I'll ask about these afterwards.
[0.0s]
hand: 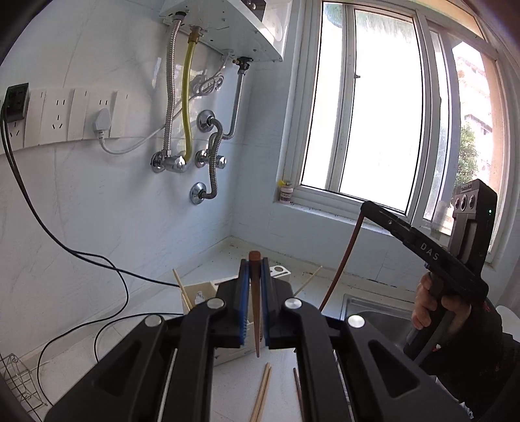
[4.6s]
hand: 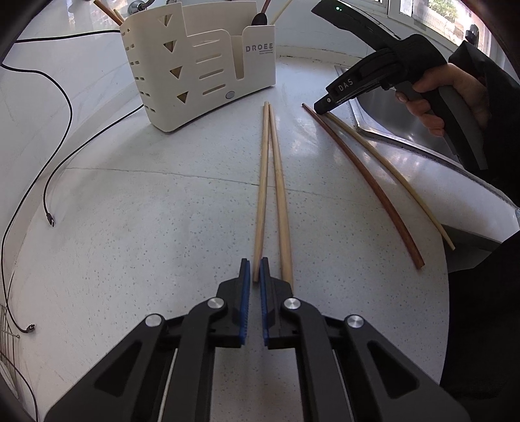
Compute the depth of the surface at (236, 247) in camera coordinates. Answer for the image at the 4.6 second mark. 143 mm
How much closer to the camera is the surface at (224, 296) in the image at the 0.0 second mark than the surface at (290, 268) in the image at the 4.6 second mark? 44 mm
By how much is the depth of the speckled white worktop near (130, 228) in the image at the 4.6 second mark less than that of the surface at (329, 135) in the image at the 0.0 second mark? 500 mm
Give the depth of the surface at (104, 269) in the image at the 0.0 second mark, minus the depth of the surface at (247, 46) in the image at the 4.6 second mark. 124 mm
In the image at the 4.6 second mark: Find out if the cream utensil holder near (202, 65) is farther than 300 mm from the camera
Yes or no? no
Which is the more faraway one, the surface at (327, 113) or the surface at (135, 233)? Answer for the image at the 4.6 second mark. the surface at (327, 113)
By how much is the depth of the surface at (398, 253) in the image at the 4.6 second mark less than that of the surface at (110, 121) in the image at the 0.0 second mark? 114 mm
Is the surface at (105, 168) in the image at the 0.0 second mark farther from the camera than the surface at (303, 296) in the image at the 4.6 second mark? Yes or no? yes
